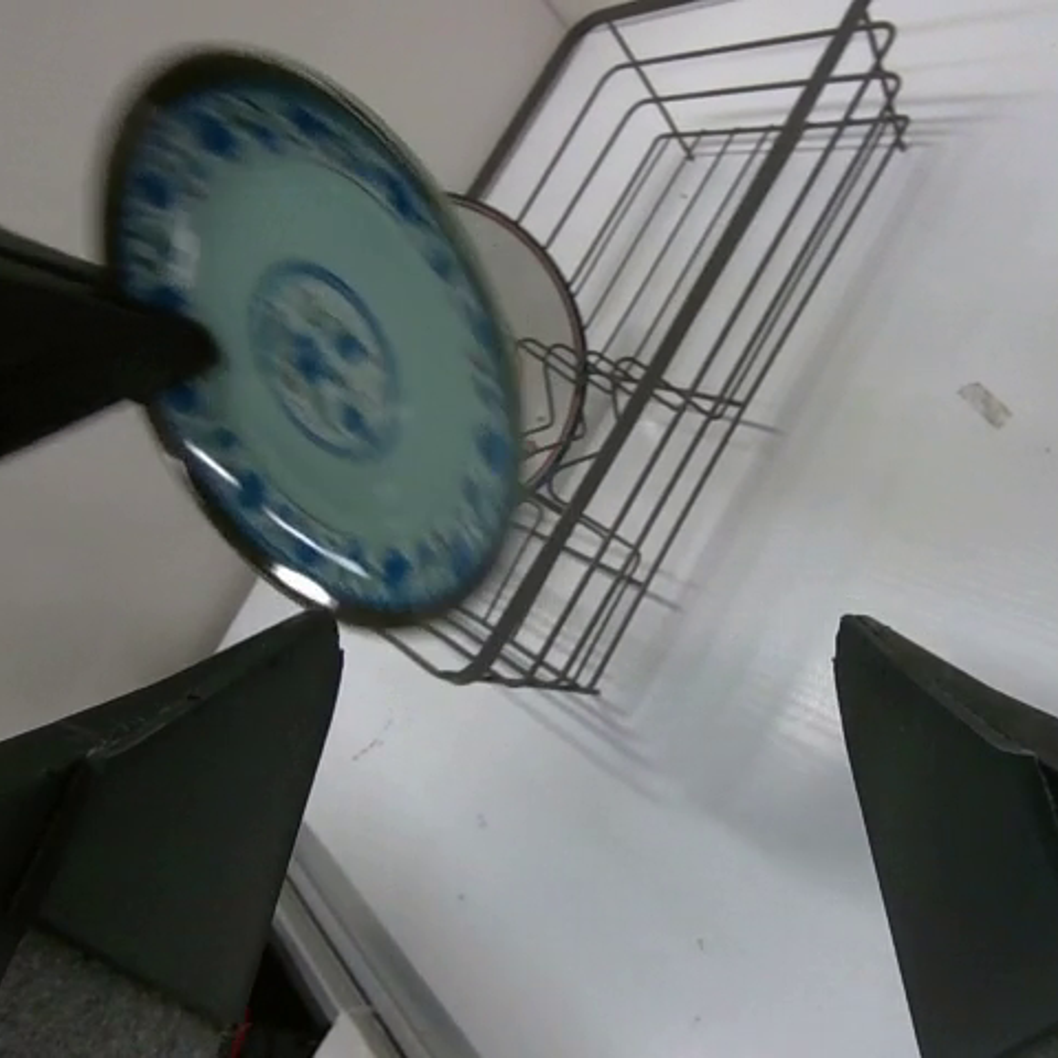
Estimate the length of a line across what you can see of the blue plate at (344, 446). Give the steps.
Physical size ≈ 14.2 cm
Opposite edges: (179, 61), (442, 607)
Apparent size = √((442 − 179)² + (607 − 61)²) = 606 px
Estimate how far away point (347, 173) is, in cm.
18.9
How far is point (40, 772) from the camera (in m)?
0.078
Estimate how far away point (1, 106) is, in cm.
58.2
